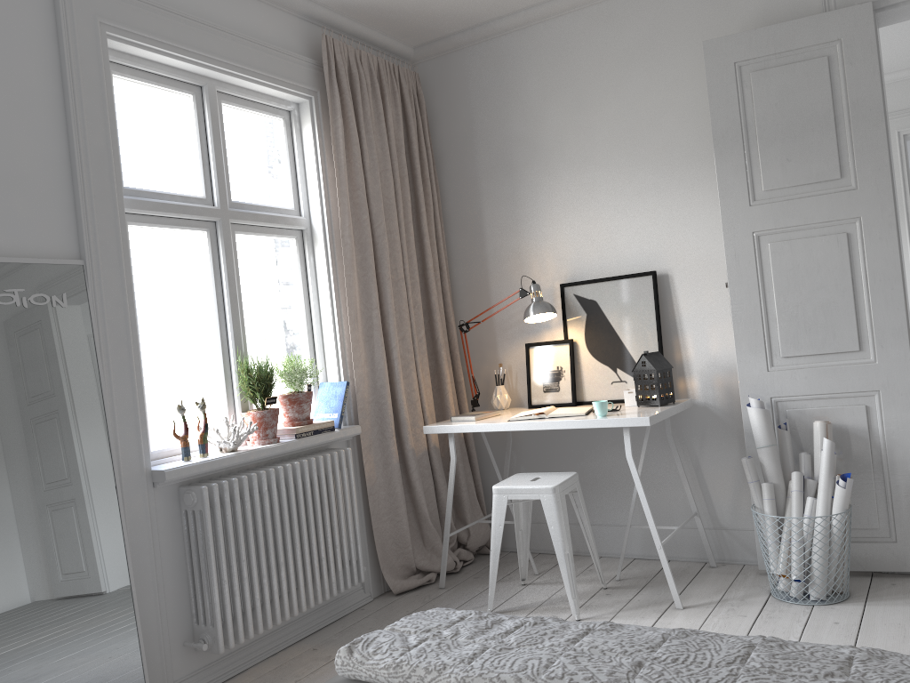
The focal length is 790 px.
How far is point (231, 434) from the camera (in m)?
2.993
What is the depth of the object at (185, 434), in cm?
290.4
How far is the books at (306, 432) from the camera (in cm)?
342.2
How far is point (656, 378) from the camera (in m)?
3.470
